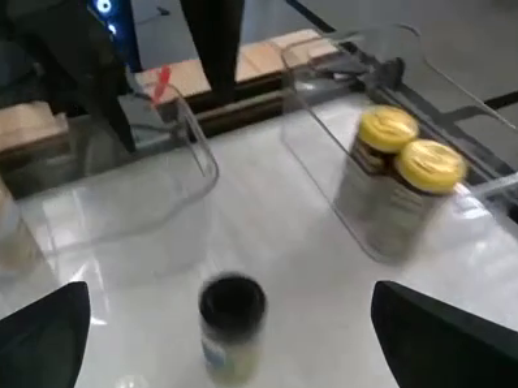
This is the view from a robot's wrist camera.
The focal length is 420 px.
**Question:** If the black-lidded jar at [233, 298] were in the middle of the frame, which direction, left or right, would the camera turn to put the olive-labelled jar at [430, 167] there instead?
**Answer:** right

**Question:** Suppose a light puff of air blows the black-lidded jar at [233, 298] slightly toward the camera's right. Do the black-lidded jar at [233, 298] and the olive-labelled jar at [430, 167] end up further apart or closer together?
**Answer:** closer together

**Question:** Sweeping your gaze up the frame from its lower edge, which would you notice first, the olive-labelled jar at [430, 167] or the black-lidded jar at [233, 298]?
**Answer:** the black-lidded jar

